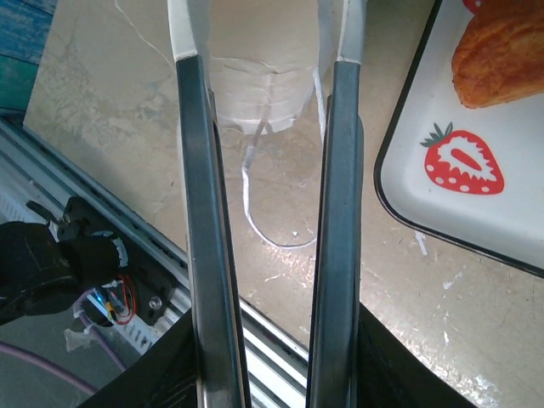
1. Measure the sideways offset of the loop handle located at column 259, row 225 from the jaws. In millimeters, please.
17 mm to the left
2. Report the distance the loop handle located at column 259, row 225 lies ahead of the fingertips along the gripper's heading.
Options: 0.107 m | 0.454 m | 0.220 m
0.220 m
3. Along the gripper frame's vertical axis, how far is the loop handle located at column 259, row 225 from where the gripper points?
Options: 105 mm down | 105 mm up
105 mm down
